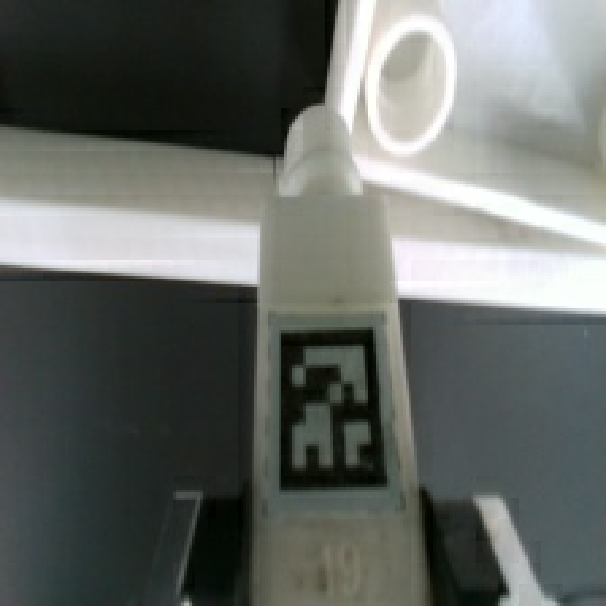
**Question:** Could you estimate how far the spot at column 196, row 447 is from the camera in inches?
**Answer:** about 11 inches

**Question:** closer to camera: the spot at column 420, row 385 or the spot at column 36, row 123?
**Answer:** the spot at column 36, row 123

**Question:** Can you tell how far the spot at column 212, row 152 is from the camera in inches?
**Answer:** about 8 inches

**Question:** Let me know the depth of the spot at column 109, row 442. (Unit: inches)
**Answer:** about 11 inches

**Question:** How far back from the lens is the spot at column 477, row 415 in inches?
**Answer:** about 11 inches

